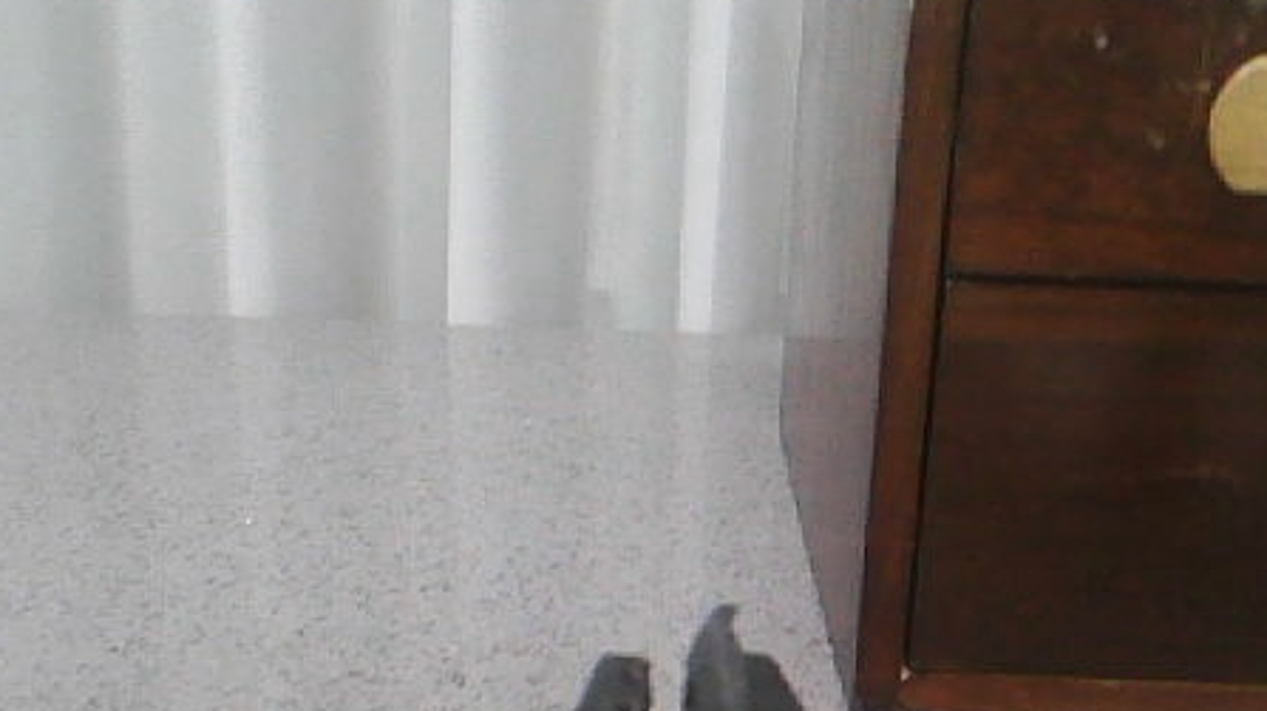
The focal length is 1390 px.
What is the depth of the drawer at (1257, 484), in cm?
35.5
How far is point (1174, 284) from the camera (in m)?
0.321
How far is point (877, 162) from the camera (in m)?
0.348
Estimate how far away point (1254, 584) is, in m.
0.344
